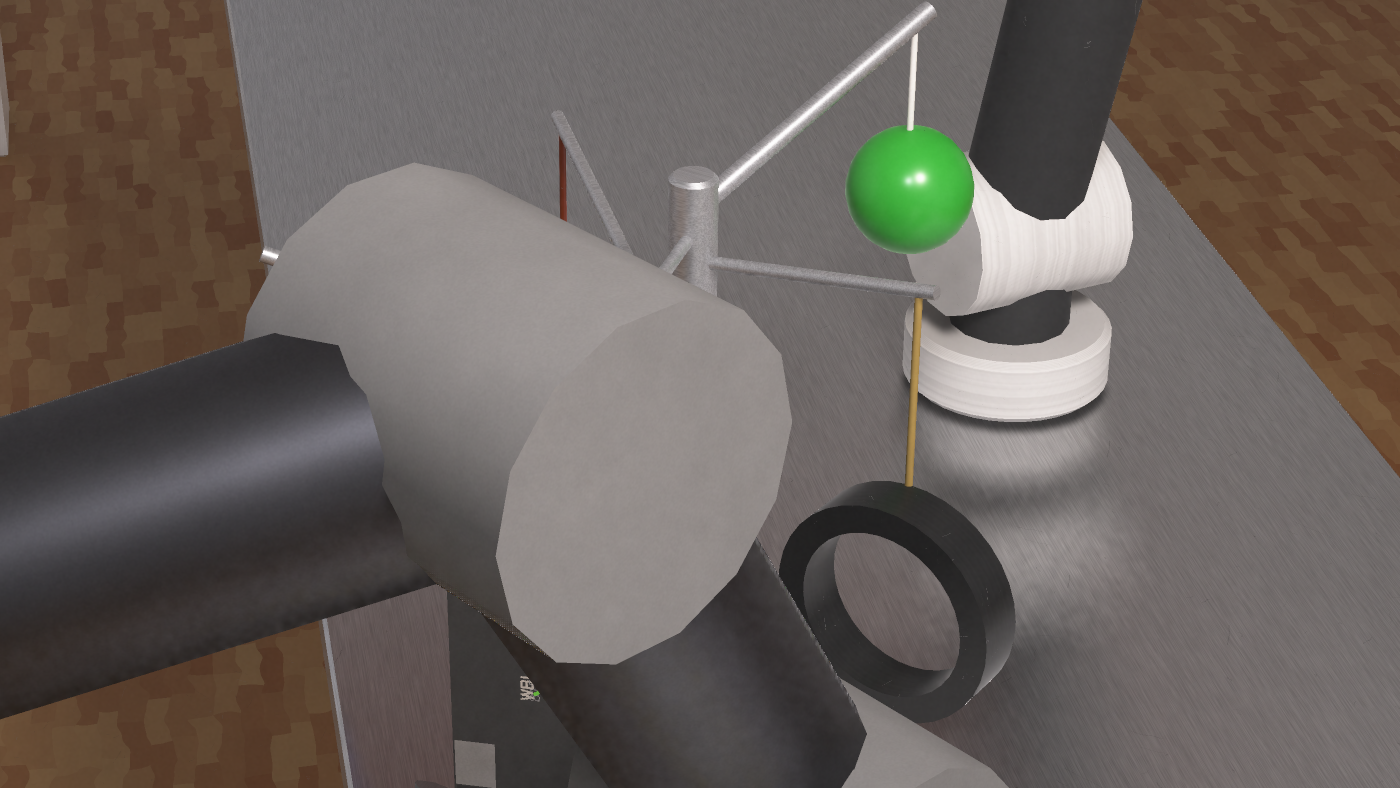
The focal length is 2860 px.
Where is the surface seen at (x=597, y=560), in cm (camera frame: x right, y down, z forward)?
(-2.5, 4.0, 68.5)

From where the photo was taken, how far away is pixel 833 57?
1903 millimetres

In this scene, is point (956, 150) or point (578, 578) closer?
point (578, 578)

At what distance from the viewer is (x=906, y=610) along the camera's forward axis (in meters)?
1.32

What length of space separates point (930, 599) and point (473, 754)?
0.36 metres

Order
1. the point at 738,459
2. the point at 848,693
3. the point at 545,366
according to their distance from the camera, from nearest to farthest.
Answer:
1. the point at 545,366
2. the point at 738,459
3. the point at 848,693

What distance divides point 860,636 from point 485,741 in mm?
251

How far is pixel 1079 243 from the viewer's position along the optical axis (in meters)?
1.45

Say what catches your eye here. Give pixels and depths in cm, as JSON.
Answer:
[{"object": "ball", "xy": [909, 189], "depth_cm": 123.1}]

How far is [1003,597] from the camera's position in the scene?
1.16 meters

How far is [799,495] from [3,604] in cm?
75.6

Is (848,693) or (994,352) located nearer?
(848,693)

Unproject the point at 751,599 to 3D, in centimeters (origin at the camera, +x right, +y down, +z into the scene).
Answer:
(1.4, 5.5, 76.2)

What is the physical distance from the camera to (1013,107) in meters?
1.40

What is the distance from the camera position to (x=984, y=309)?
1.46 meters

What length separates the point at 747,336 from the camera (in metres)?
0.69

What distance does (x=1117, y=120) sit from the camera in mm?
3507

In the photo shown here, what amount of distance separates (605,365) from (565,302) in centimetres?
2.0
